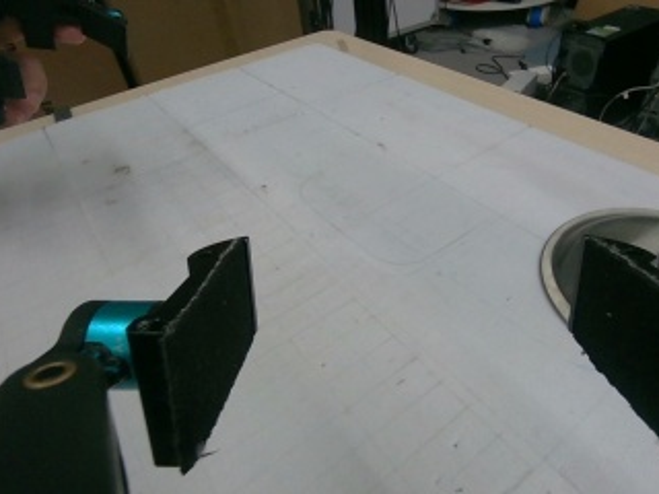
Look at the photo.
Depth estimate for the spot at pixel (x=328, y=143), please.
44.2 cm
How far do you reckon the spot at pixel (x=524, y=453) is from the spot at pixel (x=124, y=101)?
58.4 cm
which of the spot at pixel (x=180, y=151) and the spot at pixel (x=215, y=101) does the camera see from farther away
the spot at pixel (x=215, y=101)
Estimate how far from the lens the spot at pixel (x=112, y=114) is.
55.5 cm
The spot at pixel (x=649, y=110) is how far from the camera?
146.7 cm
Estimate the distance from the camera to the spot at pixel (x=524, y=453).
20.1 cm
